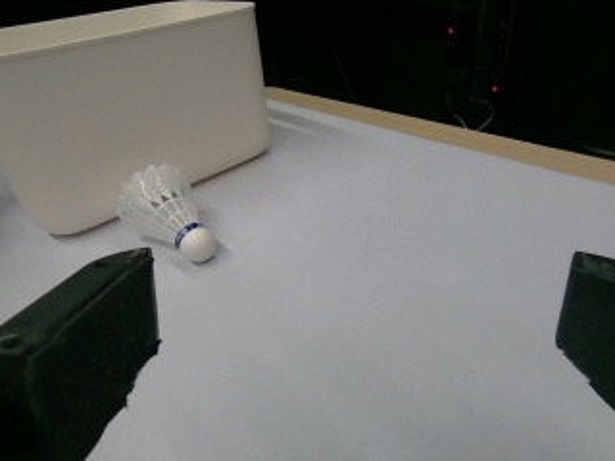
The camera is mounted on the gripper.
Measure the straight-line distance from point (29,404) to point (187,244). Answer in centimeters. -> approx 25.7 cm
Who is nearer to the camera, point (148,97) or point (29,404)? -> I'd say point (29,404).
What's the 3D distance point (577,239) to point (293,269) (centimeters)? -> 20.3 cm
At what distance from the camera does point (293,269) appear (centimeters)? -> The depth is 29.8 cm.
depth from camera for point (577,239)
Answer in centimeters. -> It's about 29.1 cm away.
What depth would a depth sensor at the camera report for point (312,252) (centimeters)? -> About 31.1 cm.
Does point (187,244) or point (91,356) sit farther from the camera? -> Point (187,244) is farther.
